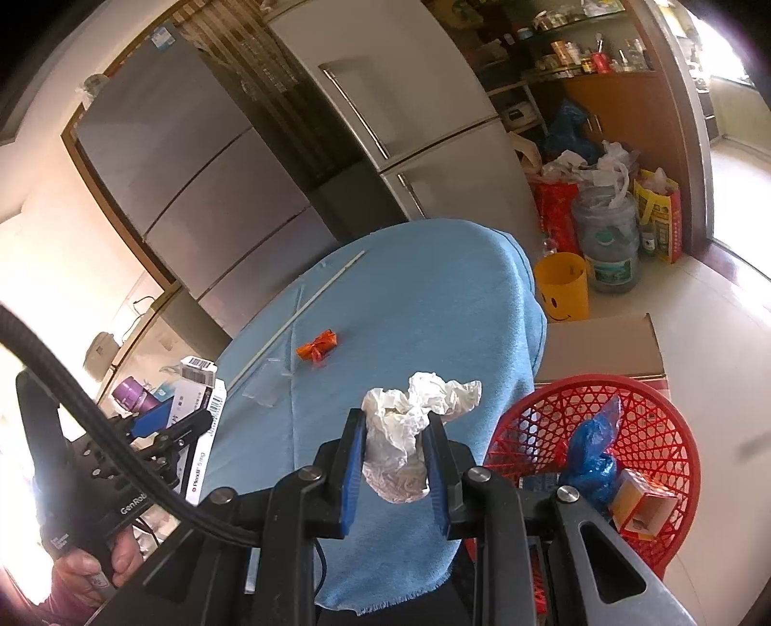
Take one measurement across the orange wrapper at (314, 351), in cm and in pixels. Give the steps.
Real span: about 7.1 cm
Endpoints: (302, 360), (337, 336)
Span in pixels = sqrt((337 - 302)^2 + (360 - 336)^2) = 42 px
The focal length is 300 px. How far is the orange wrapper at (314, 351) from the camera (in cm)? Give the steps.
Distance from the camera = focal length * real span / span in pixels = 300 * 7.1 / 42 = 50.7 cm
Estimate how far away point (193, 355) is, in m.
1.105
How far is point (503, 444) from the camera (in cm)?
29.2
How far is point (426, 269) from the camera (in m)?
0.501
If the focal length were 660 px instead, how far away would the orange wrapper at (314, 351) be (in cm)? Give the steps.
Distance from the camera = focal length * real span / span in pixels = 660 * 7.1 / 42 = 111.6 cm
